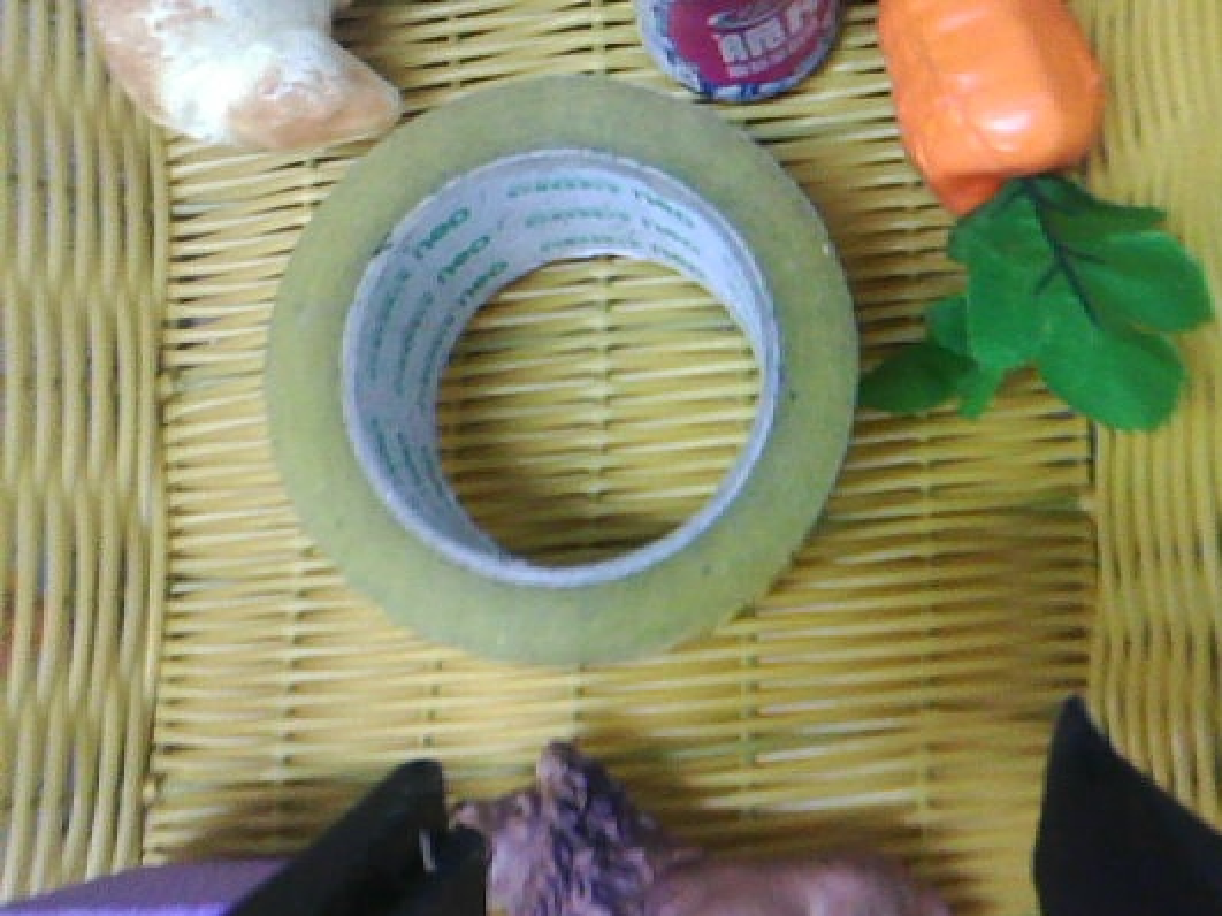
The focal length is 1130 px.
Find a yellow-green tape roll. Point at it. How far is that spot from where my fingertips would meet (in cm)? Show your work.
Where the fingertips would meet: at (758, 836), depth ≈ 11.7 cm
Yellow-green tape roll: at (530, 173), depth ≈ 22.0 cm
Forward = object depth − fingertip depth = 22.0 − 11.7 = 10.3 cm
Right of the fingertips ≈ -4.1 cm
Down from the fingertips ≈ -10.0 cm
Total distance = √(forward² + right² + down²) = √(10.3² + (-4.1)² + (-10.0)²) = 14.9 cm
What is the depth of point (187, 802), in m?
0.258
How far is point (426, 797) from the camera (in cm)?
10.3
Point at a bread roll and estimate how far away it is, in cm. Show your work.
Pixel: (254, 74)
Edges: (113, 75), (376, 75)
Size in pixels = 376 − 113 = 263 px
True size ≈ 5.5 cm
Depth = focal length × true size ÷ size in pixels = 1130 × 5.5 ÷ 263 = 23.6 cm
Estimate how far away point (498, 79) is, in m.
0.274
